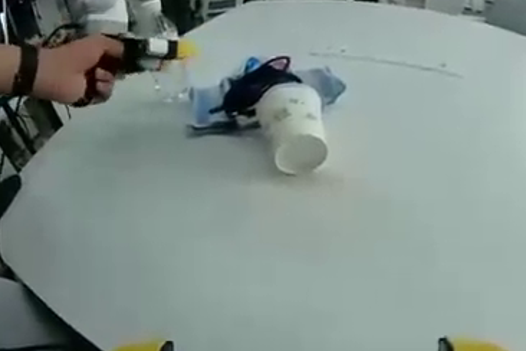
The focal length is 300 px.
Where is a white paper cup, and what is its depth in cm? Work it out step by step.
Pixel: (291, 105)
Opposite edges: (265, 132), (322, 125)
Apparent size = sqrt((322 - 265)**2 + (132 - 125)**2) = 57 px
Actual size ~ 5.7 cm
Depth = focal length * actual size / apparent size = 300 * 5.7 / 57 = 30.0 cm
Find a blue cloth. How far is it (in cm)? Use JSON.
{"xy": [322, 79], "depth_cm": 40.1}
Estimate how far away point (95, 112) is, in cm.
47.3
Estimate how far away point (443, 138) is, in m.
0.335
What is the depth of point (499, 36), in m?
0.671
